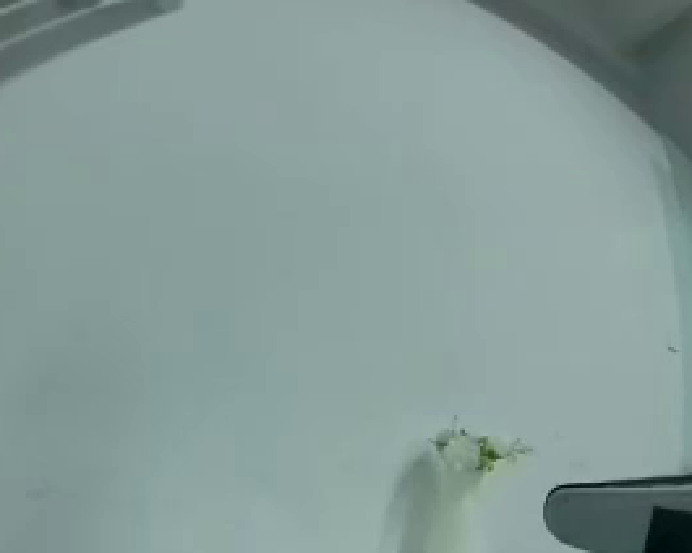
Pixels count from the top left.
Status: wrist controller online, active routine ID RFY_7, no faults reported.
camera-to-point (356, 251) minus camera-to-vase at (453, 512)? No need to be exact. Use a full sentence. Answer: The range offset of point (356, 251) beyond the vase at (453, 512) is 20 cm.
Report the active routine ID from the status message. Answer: The active routine ID is RFY_7.
How far into the scene is point (301, 533), counting from the camera? No need to be exact. Use a full sentence. Answer: Point (301, 533) appears at a camera distance of 62 cm.
How far off is point (84, 105) from whoever took this picture? No need to be exact. Use a full sentence. Answer: Point (84, 105) appears at a camera distance of 71 cm.
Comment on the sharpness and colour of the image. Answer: The image is soft and low in detail, with a cool greenish-blue tint.
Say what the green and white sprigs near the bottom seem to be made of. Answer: They look like flowers and leaves, either real or artificial.
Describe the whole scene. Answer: A wide, pale surface with a curved far edge fills most of the view. Near the bottom, a whitish, vase-like object is topped with white flowers and green sprigs. A grey gripper finger reaches in from the lower right corner.
